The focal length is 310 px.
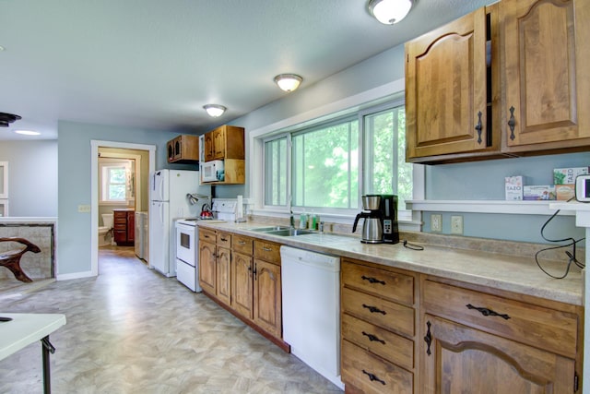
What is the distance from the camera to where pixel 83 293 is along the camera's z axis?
3.81m

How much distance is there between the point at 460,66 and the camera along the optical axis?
1.57 metres

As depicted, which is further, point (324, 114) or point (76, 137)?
point (76, 137)

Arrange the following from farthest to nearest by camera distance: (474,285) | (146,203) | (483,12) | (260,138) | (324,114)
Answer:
(146,203) > (260,138) > (324,114) > (483,12) > (474,285)

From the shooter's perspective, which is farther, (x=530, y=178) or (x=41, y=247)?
(x=41, y=247)

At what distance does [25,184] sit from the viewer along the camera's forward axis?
6.02 metres

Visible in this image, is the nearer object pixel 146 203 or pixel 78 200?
pixel 78 200

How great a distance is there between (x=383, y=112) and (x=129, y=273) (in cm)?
444

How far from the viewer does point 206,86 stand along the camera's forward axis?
309 cm

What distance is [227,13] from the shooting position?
1.85 m

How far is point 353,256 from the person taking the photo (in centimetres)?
175

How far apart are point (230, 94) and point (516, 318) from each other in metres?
3.11

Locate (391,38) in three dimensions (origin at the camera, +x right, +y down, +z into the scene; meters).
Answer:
(0.67, -1.11, 2.15)

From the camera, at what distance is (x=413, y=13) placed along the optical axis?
186 cm

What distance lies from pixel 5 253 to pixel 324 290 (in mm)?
4773

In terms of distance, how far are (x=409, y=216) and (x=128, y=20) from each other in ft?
7.31

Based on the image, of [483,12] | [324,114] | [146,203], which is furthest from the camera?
[146,203]

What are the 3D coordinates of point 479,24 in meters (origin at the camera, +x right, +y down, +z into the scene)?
(0.90, -0.84, 1.50)

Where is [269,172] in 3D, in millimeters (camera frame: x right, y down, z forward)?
(-326, -320, 3938)

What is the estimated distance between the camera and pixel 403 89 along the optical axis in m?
2.15

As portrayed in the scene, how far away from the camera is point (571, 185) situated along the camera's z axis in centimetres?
145

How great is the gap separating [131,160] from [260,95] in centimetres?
568

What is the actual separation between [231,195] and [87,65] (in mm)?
2342
